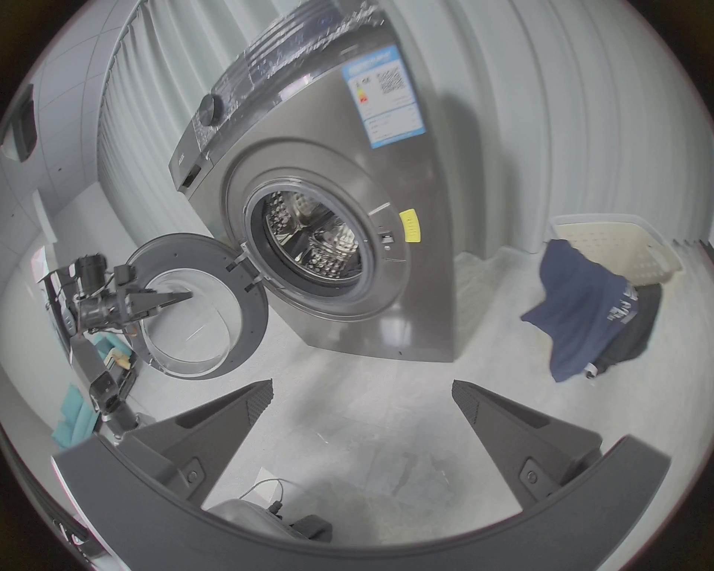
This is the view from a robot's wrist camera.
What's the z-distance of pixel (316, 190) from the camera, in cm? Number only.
28.6
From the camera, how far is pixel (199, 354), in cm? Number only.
47.9
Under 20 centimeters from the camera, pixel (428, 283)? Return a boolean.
False
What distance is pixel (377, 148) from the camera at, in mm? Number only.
209
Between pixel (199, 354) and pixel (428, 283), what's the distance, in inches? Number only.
26.4
